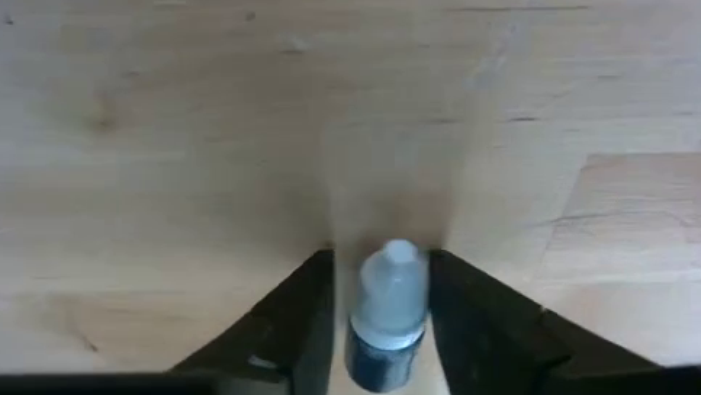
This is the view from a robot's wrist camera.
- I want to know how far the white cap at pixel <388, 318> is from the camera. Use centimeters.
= 10.4
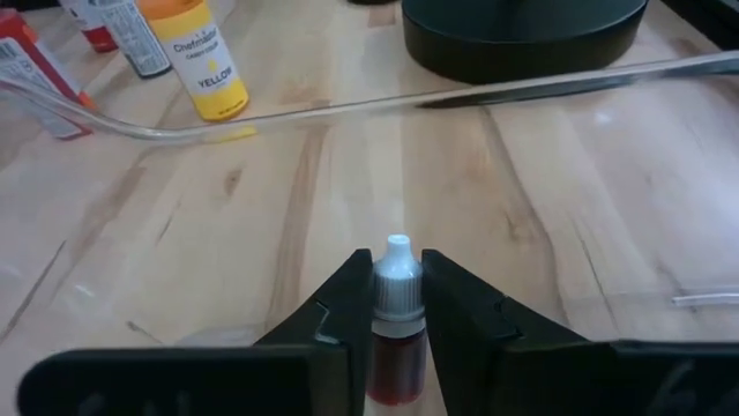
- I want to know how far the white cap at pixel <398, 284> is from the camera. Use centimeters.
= 9.9
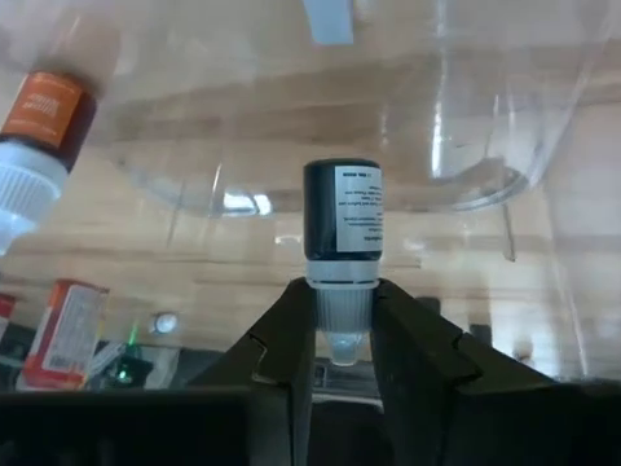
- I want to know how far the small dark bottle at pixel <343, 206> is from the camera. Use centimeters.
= 9.5
